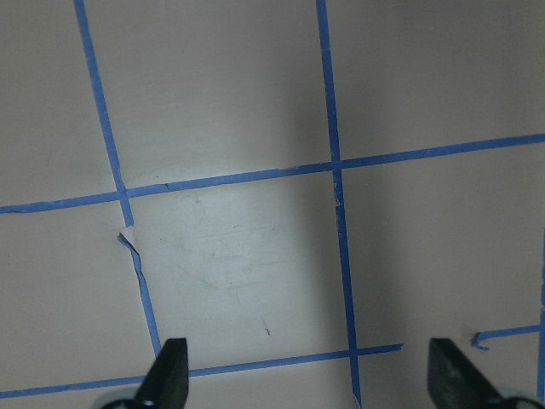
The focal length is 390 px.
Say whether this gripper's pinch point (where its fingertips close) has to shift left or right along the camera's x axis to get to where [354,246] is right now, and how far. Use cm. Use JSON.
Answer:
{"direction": "right", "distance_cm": 8.1}

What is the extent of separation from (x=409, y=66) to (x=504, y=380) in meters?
0.418

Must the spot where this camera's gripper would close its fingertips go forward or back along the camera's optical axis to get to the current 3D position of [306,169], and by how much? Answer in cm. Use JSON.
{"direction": "forward", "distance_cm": 27.9}

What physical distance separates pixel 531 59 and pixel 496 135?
0.278 feet

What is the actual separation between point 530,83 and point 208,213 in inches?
14.90

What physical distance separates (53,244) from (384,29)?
0.435m

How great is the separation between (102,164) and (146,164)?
0.155 feet

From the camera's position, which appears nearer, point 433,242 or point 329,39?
point 329,39

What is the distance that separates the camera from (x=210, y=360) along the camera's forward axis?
496 mm

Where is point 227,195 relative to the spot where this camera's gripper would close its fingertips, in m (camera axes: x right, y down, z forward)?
(-0.065, -0.069, 0.285)

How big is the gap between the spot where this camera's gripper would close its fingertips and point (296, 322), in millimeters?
337

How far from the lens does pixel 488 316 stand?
1.605 feet

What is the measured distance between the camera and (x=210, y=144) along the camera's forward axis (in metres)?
0.430

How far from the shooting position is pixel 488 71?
0.418 m

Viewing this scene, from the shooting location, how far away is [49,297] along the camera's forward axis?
0.471 meters

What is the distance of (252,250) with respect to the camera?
461 millimetres

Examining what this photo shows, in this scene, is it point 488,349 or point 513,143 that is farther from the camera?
point 488,349

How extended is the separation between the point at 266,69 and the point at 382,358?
376mm

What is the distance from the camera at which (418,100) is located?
42.4 cm

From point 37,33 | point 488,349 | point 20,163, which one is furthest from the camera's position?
point 488,349

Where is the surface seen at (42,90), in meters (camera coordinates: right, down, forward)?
(-0.244, -0.121, 0.413)

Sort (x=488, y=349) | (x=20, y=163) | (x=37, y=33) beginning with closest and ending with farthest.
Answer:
(x=37, y=33), (x=20, y=163), (x=488, y=349)

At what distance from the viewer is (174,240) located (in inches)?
17.98

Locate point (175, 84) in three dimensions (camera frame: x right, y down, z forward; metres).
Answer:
(-0.104, -0.127, 0.414)

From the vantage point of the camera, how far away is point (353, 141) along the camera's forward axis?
1.420 ft

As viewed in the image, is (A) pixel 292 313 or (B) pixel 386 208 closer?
(B) pixel 386 208

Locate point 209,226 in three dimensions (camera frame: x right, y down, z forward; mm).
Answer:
(-76, 23, 453)
